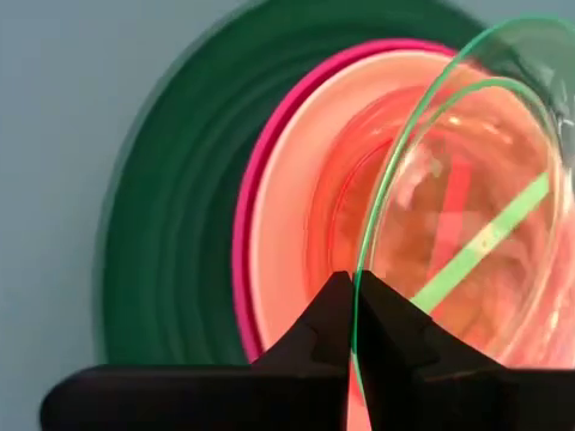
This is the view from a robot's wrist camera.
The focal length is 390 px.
> Depth reading at the spot at pixel 183,19?
16.3 cm
> Guess how far the spot at pixel 155,35 is from the lens.
15.8 cm
> depth from camera for the spot at pixel 10,253
13.1 cm
> What's the straight distance from the spot at pixel 155,35 over to the spot at pixel 10,253?
9.6 cm
> What's the distance from my viewpoint to the spot at pixel 13,252?
13.2 cm
> Depth reading at the spot at pixel 346,76?
15.2 cm
